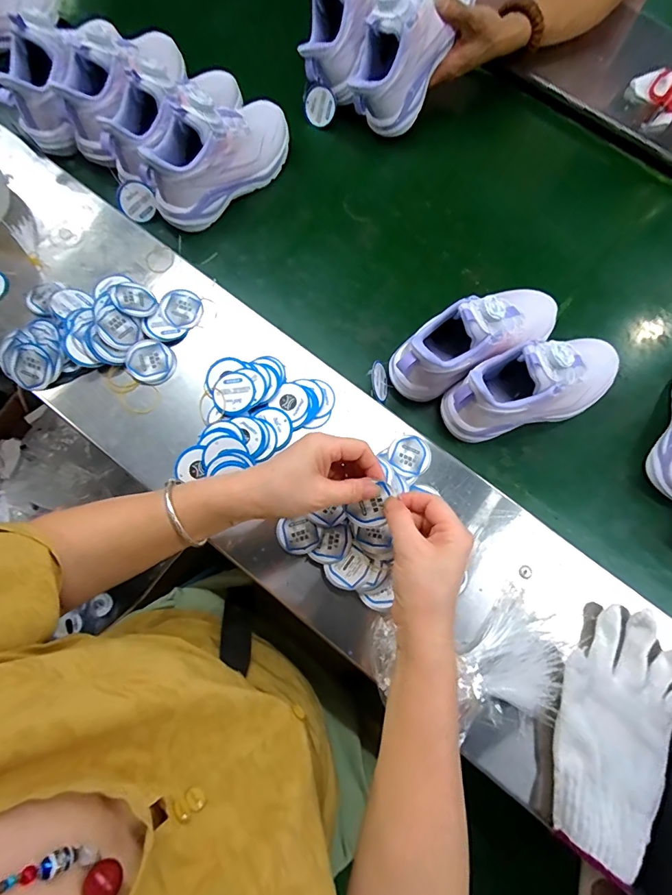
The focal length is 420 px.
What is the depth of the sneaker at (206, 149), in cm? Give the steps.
Opposite edges: (140, 152), (288, 152)
Physical size across the view ≈ 19.1 cm
Size in the image = 288 - 140 = 148 px
Distance = focal length · physical size / size in the image = 420 · 19.1 / 148 = 54.2 cm
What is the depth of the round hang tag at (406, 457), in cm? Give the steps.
Opposite edges: (387, 456), (431, 456)
Physical size across the view ≈ 5.0 cm
Size in the image = 431 - 387 = 44 px
Distance = focal length · physical size / size in the image = 420 · 5.0 / 44 = 47.7 cm
